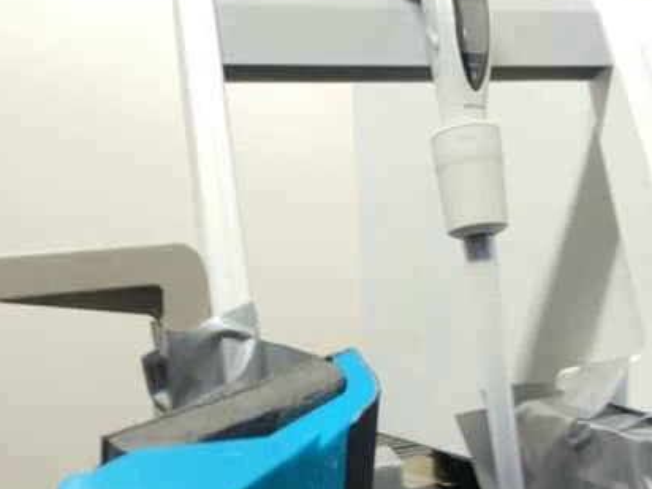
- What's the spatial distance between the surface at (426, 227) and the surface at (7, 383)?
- approx 0.758 m
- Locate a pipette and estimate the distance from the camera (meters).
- (464, 75), 0.394 m
